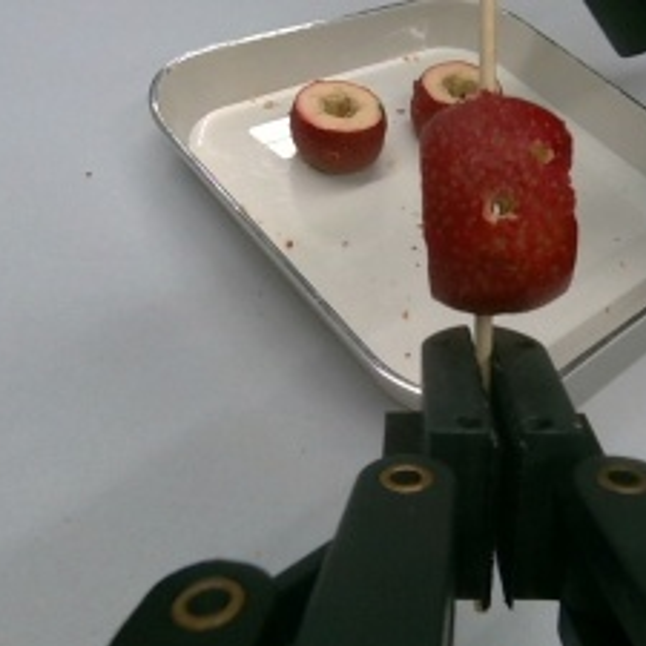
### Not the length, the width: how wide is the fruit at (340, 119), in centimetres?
Approximately 2.8 centimetres

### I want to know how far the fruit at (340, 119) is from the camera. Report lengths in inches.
Approximately 7.2 inches

